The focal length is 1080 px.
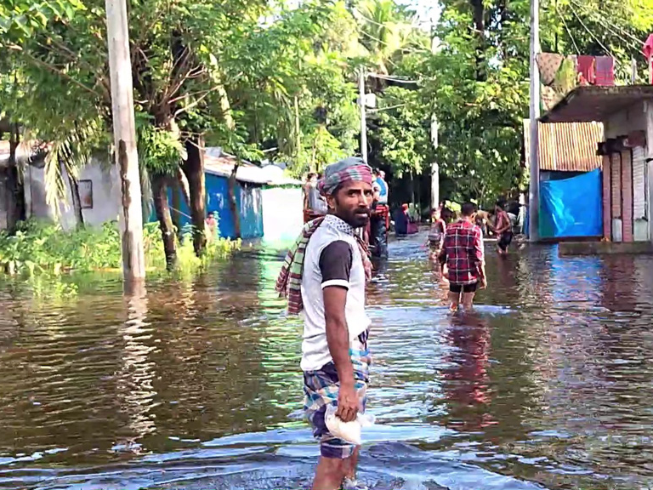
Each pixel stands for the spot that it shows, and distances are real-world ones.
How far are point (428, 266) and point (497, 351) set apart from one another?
467 inches

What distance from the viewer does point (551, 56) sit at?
2852 centimetres

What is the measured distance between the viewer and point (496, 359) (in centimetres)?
933

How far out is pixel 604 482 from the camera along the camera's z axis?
5.43m

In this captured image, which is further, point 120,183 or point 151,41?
point 151,41

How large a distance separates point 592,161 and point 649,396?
28.0 m

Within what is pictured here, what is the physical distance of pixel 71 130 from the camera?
23.5 m

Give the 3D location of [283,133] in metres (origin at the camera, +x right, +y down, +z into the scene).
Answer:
(-1.01, -2.64, 25.38)

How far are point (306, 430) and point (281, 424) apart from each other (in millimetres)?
262

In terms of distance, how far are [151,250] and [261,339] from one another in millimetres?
13629

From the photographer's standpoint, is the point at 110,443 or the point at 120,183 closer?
the point at 110,443

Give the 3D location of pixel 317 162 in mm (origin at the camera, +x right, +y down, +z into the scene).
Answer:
(-264, -2449, 31767)

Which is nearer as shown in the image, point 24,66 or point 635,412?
point 635,412

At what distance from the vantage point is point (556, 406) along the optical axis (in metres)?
7.28

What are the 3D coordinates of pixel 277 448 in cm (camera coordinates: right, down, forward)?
(-29, 121, 639)

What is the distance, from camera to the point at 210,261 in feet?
81.8

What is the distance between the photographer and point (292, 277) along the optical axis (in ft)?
16.2

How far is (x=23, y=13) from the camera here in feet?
28.3

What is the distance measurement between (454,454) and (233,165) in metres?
33.0

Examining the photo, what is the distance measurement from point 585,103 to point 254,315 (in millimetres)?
13843

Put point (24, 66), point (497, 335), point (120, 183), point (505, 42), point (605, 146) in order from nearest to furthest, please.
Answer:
1. point (497, 335)
2. point (120, 183)
3. point (24, 66)
4. point (605, 146)
5. point (505, 42)

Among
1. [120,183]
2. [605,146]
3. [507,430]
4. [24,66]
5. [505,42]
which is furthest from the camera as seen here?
[505,42]

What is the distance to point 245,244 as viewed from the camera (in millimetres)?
35669
